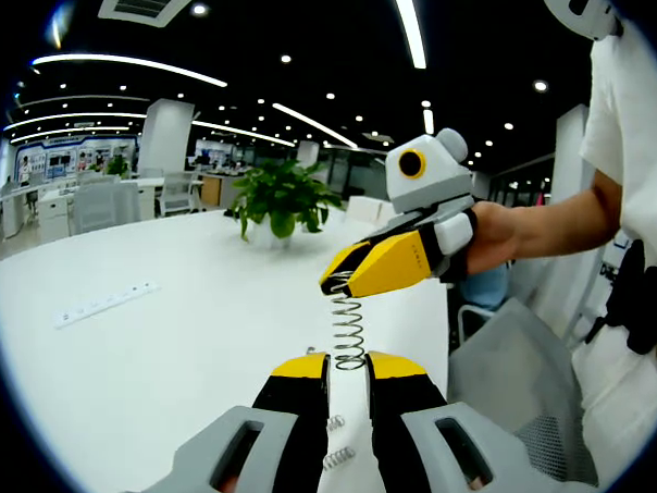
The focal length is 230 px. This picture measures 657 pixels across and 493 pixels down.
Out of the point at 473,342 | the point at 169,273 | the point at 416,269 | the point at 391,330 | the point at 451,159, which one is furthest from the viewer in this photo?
the point at 169,273

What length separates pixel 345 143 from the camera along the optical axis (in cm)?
562.0

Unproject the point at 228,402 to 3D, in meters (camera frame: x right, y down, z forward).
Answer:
(-0.126, 0.190, 0.217)

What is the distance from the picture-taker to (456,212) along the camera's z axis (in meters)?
0.140

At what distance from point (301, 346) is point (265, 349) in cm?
5.9

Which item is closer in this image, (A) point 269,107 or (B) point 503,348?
(B) point 503,348

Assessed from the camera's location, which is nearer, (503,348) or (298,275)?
(503,348)

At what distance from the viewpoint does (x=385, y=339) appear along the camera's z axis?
0.395 meters

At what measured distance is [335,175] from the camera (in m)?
5.710

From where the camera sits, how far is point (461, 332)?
0.937 meters

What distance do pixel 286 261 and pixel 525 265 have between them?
132.4cm

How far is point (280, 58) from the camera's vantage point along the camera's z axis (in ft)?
8.884

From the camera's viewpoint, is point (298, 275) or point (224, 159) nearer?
point (298, 275)

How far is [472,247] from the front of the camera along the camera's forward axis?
7.82 inches

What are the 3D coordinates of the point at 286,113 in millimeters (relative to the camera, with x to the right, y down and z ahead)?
(-1141, -3460, 5252)

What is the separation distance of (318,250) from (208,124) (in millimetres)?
6385

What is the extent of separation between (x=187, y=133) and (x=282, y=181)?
19.026 ft

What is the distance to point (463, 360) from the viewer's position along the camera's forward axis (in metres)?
0.310

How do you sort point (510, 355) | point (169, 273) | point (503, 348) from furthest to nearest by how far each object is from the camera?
point (169, 273), point (503, 348), point (510, 355)

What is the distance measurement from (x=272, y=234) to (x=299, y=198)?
0.492 ft

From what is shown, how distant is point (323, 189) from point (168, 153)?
558.4 cm

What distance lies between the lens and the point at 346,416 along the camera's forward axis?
229mm

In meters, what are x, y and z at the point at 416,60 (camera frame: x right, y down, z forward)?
(1.062, -2.368, 2.051)
